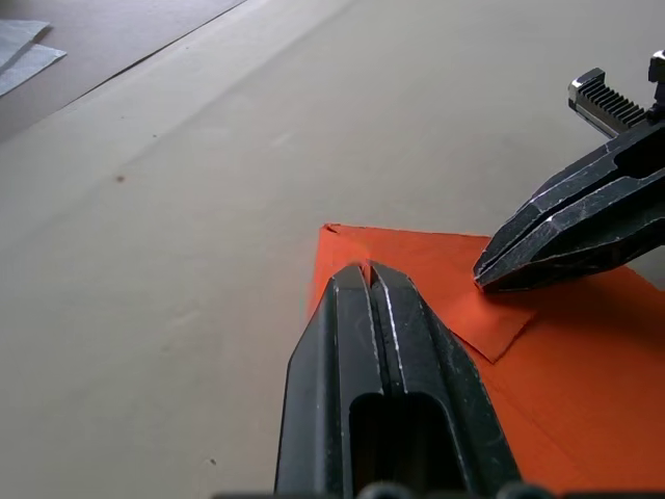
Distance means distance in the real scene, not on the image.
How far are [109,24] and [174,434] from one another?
9.88 inches

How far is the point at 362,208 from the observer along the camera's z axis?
156 mm

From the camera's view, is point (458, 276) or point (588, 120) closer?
point (458, 276)

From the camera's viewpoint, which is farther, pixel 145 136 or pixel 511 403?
pixel 145 136

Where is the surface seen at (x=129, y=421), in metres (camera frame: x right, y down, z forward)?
(-0.055, 0.047, 0.109)

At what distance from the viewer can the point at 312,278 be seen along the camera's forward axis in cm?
13.6

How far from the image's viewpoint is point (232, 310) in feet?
0.427

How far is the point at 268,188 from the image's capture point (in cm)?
16.3

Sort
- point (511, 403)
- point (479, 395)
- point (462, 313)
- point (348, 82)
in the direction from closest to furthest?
point (479, 395) → point (511, 403) → point (462, 313) → point (348, 82)

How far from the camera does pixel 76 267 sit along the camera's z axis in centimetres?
14.0

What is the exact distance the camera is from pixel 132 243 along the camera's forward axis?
0.481 ft

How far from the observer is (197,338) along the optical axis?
0.407 feet

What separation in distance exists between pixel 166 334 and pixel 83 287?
0.036 m

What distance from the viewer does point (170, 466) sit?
4.05 inches

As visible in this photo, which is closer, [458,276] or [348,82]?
[458,276]

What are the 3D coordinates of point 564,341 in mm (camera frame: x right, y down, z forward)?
(68, 28, 120)

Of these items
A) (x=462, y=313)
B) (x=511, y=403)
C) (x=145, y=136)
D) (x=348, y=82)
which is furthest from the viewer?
(x=348, y=82)

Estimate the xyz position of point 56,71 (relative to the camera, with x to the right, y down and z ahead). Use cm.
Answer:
(-14.8, -9.4, 21.6)

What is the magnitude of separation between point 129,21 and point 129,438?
9.76 inches

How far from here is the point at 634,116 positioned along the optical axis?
0.146 m

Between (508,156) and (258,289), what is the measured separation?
0.121 meters

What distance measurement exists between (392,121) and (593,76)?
84 millimetres

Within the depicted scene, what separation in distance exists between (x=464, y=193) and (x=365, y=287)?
10.0cm
